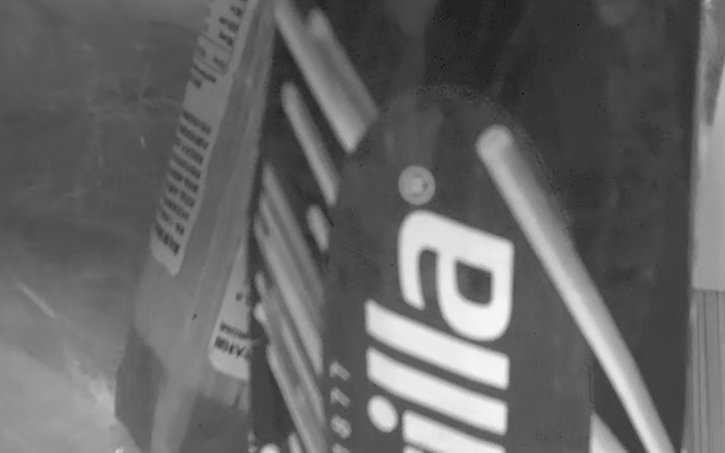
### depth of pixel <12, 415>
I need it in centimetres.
about 28.5 centimetres

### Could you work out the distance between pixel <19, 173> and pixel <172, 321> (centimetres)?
about 10.8 centimetres

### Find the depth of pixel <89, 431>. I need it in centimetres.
about 28.0 centimetres

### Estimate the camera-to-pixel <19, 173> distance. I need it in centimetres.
about 26.8 centimetres

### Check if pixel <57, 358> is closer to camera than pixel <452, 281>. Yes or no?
no

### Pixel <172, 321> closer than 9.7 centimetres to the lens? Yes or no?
no

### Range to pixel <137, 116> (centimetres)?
about 25.5 centimetres

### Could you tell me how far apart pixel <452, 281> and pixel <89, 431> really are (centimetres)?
about 25.7 centimetres

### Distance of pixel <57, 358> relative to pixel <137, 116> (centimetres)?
about 10.1 centimetres

